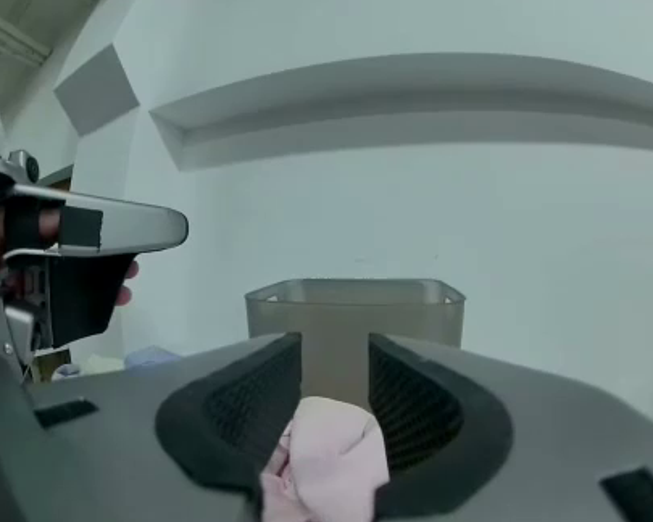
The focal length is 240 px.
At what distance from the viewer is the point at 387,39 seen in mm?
380

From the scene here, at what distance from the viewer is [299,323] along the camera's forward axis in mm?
353

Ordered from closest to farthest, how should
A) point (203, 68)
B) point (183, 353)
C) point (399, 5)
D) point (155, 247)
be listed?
point (155, 247)
point (399, 5)
point (203, 68)
point (183, 353)

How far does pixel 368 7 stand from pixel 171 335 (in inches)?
41.69

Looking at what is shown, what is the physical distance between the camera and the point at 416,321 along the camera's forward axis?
1.038ft

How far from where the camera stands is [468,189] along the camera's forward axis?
0.51m

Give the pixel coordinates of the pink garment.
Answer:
(328, 469)

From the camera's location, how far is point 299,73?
1.462 feet

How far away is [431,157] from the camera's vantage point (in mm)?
524

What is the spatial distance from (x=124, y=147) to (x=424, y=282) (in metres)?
0.86

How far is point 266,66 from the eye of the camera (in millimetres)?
442

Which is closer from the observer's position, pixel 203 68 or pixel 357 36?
pixel 357 36

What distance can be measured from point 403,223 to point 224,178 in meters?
0.51

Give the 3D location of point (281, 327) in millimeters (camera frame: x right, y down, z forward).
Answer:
(-67, 100, 361)

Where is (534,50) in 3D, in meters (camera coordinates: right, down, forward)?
(0.466, -0.443, 0.306)

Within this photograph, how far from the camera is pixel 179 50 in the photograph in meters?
0.51

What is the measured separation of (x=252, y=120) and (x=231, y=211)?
27.9 cm

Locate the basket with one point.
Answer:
[352, 303]

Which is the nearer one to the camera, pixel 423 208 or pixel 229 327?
pixel 423 208
